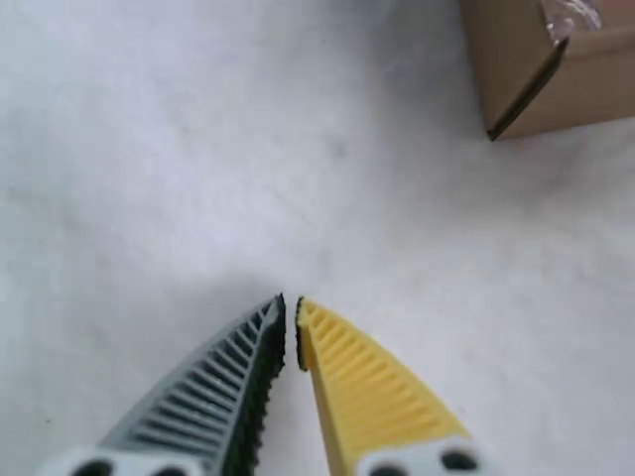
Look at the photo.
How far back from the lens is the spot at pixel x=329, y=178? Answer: 17.0 cm.
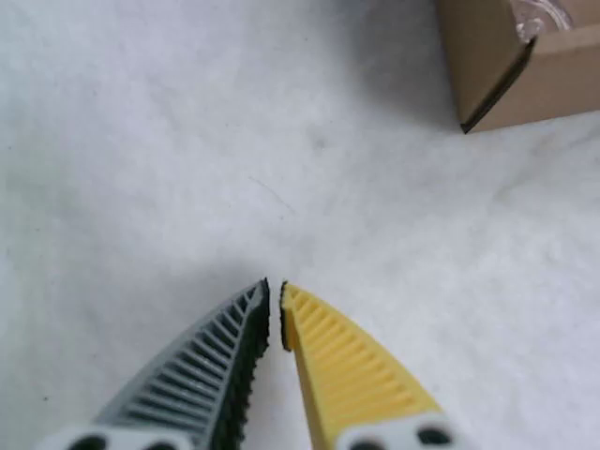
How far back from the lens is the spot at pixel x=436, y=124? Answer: 16.6 cm.
